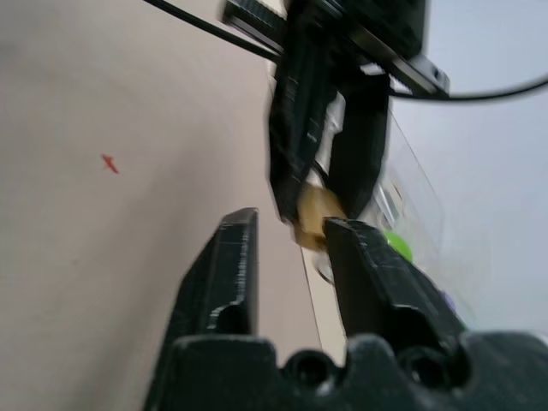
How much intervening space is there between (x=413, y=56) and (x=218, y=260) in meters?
0.118

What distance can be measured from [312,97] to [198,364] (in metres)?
0.102

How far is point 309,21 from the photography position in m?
0.126

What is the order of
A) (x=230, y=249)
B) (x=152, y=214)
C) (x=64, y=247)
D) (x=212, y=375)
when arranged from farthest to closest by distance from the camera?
(x=152, y=214) → (x=64, y=247) → (x=230, y=249) → (x=212, y=375)

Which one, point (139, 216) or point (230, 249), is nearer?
point (230, 249)

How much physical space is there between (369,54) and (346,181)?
5.3cm

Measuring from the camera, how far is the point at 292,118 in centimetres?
12.0

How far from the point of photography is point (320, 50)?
12.9 centimetres

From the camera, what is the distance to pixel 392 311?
0.064 meters

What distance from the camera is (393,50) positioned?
130 millimetres

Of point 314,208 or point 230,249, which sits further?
point 314,208

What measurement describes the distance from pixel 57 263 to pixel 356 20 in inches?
6.78

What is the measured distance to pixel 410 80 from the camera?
148 millimetres

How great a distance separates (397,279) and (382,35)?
9.8 centimetres

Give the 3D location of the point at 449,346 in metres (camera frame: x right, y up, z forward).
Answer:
(0.034, -0.027, 0.063)

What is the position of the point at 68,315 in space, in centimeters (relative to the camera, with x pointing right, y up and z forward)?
(-9.6, -5.3, 15.9)

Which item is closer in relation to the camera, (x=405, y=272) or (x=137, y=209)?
(x=405, y=272)

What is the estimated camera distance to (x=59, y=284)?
162mm

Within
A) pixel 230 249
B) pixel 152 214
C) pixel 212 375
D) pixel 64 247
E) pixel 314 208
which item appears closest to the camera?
pixel 212 375

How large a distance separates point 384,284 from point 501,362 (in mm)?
22

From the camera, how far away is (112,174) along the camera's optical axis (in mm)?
211

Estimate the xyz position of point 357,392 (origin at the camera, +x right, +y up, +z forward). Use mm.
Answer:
(14, -29, 52)

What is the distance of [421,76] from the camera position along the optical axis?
0.144m
